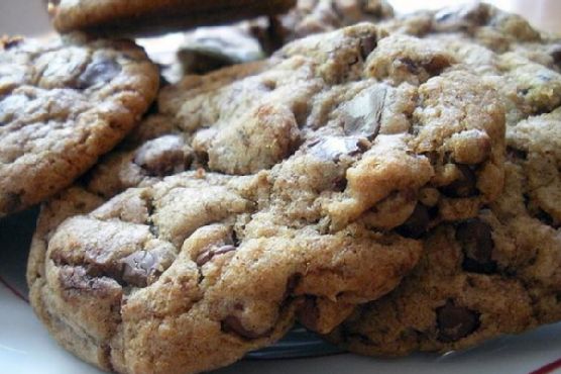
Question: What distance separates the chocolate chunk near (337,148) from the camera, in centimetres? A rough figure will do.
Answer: 20 centimetres

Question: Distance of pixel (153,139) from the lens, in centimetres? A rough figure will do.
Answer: 23 centimetres

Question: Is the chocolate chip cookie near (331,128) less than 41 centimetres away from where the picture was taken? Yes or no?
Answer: yes

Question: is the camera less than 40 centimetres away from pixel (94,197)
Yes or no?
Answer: yes

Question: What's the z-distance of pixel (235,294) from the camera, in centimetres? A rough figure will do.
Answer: 19 centimetres

